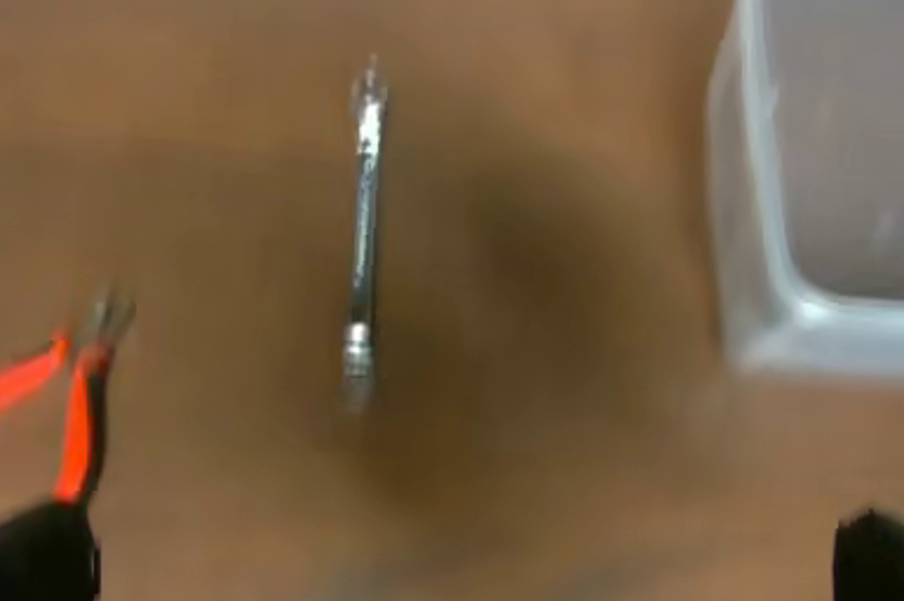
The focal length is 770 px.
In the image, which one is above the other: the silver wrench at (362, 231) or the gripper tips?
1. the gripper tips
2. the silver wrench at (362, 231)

2

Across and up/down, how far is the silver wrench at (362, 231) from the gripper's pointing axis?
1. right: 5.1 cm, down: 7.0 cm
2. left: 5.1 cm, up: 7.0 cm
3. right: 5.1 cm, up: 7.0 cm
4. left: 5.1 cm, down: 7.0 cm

4

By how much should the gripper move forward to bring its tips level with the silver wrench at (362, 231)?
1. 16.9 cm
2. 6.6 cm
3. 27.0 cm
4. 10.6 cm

3

